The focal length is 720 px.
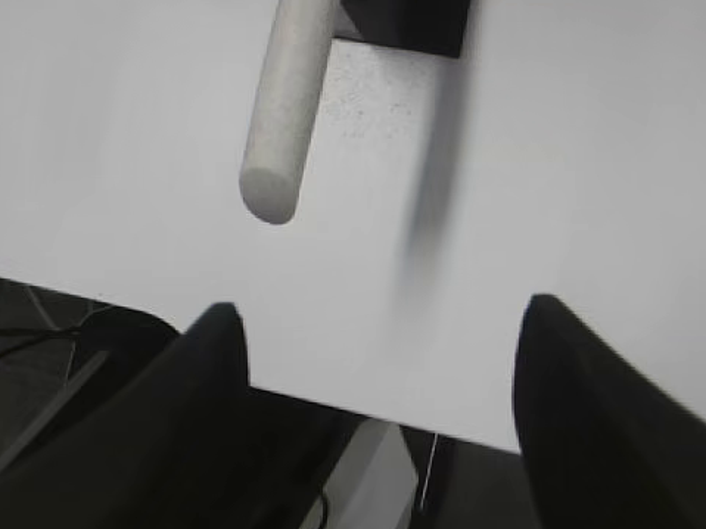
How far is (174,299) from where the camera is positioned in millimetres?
385

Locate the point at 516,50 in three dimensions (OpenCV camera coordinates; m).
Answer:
(0.080, -0.104, 0.343)

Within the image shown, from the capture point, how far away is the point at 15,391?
51.95 inches

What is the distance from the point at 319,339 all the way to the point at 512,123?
0.145m

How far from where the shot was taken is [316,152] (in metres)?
0.366

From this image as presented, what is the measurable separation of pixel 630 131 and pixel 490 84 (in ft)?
0.230

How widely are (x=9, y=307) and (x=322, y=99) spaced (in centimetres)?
111.3

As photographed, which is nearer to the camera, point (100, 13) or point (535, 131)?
point (535, 131)

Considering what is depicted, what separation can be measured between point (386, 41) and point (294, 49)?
0.473ft

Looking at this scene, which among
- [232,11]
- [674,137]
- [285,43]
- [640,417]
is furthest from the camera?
[232,11]

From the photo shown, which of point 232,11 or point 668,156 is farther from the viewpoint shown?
point 232,11

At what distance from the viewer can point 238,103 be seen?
0.372m

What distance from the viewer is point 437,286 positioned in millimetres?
357

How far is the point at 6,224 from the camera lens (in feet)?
1.316

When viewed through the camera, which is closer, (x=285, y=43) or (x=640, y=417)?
(x=640, y=417)

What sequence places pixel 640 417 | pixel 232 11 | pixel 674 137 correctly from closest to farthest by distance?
pixel 640 417 < pixel 674 137 < pixel 232 11

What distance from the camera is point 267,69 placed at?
21.7 cm

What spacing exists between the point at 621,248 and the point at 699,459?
280 mm

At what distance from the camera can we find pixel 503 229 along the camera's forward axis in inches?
13.73

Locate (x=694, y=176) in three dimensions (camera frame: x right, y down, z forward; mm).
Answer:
(160, -41, 330)

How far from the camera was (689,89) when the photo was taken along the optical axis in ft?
1.078

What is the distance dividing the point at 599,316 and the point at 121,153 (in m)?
0.257

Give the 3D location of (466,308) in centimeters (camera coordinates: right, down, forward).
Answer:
(5.6, 2.2, 35.5)
